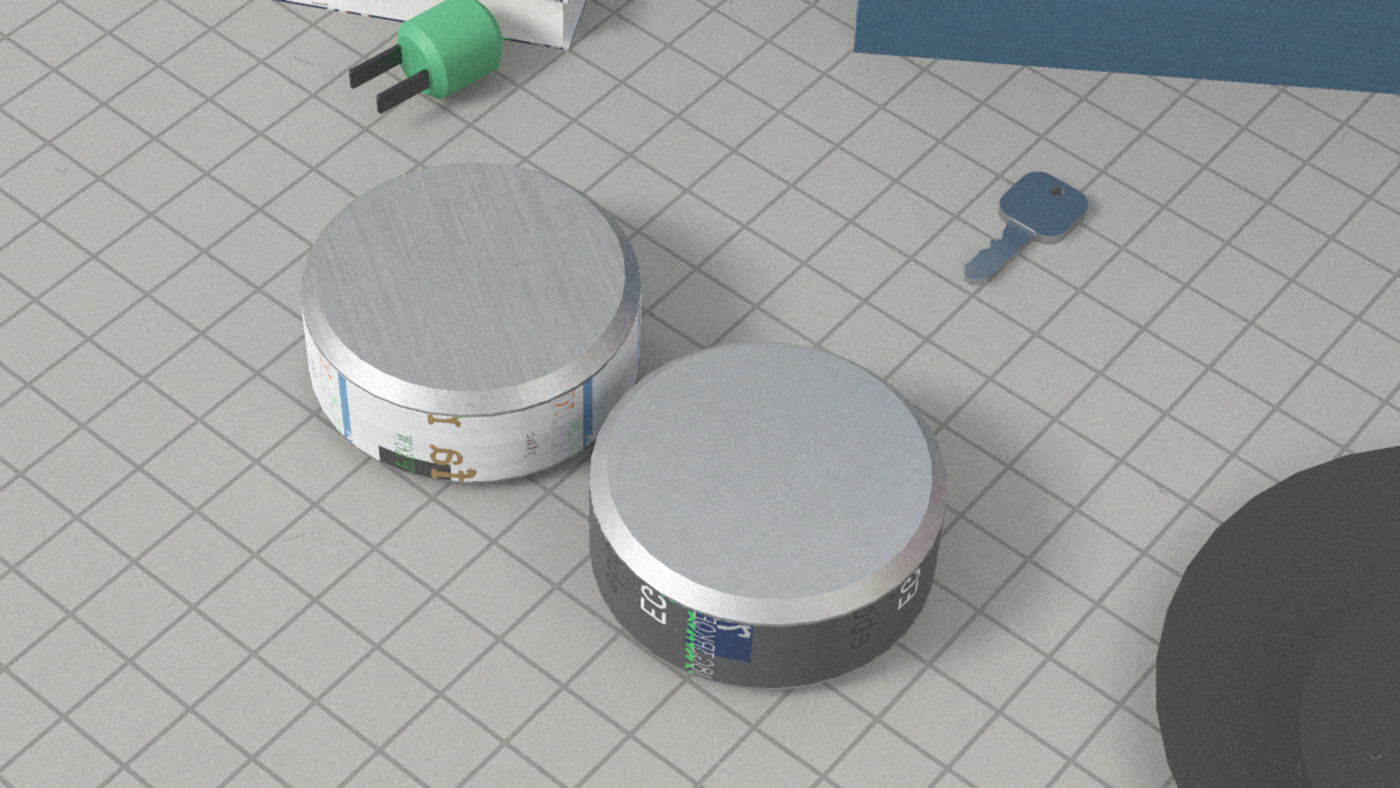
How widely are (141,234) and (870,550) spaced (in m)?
0.230

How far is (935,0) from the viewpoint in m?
0.765

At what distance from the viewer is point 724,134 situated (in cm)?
75.9

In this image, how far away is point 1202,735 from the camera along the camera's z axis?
620mm

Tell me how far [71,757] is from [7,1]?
0.261 metres

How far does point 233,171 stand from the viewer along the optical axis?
744 mm

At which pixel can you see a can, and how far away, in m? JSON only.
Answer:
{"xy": [765, 514], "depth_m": 0.630}

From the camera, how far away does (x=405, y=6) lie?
781 mm

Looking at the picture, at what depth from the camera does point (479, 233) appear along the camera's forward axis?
0.684m

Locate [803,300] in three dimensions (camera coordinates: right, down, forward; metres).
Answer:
(0.028, -0.025, 0.720)

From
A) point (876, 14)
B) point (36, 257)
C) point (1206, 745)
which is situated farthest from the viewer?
point (876, 14)

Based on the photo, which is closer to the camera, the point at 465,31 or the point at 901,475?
the point at 901,475

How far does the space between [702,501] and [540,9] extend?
0.199 m

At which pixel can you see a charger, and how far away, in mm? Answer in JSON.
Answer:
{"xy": [436, 53], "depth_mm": 747}

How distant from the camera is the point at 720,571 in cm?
61.9

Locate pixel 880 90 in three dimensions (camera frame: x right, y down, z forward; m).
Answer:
(0.052, -0.087, 0.773)

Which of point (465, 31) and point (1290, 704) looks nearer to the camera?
point (1290, 704)

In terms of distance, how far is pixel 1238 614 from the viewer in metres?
0.644

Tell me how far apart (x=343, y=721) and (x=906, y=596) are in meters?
0.135
